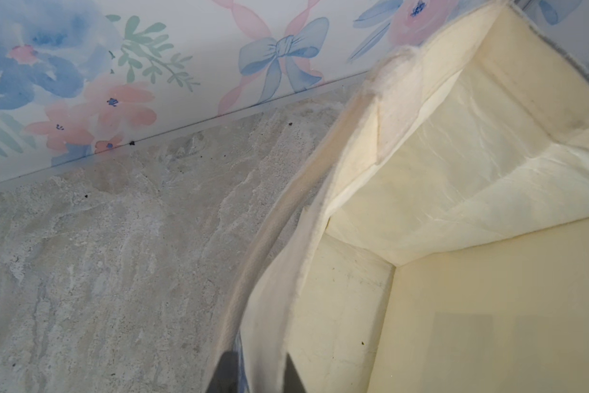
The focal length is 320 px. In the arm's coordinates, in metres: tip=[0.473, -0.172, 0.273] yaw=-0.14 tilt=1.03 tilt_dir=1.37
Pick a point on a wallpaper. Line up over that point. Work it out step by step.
Wallpaper: at (28, 27)
Going straight down, the gripper lands at: (256, 362)
Offset right in the image: about -0.198 m
Offset up in the image: about 0.259 m
Image right, in the arm's axes = (cos(yaw), sin(yaw)) = (cos(-0.14), sin(-0.14)) = (0.990, -0.140)
Image up, in the arm's axes = (-sin(yaw), cos(yaw)) = (0.140, 0.990)
Move = offset right * image right + offset up * image up = -0.198 * (0.990, -0.140) + 0.259 * (0.140, 0.990) = (-0.160, 0.284) m
Goal = tip + move = (0.473, -0.172) + (-0.160, 0.284) = (0.313, 0.112) m
Length of the move = sqrt((-0.160)^2 + 0.284^2) = 0.326 m
Lined up before the move (within 0.02 m)? 0.326 >= 0.02, so no
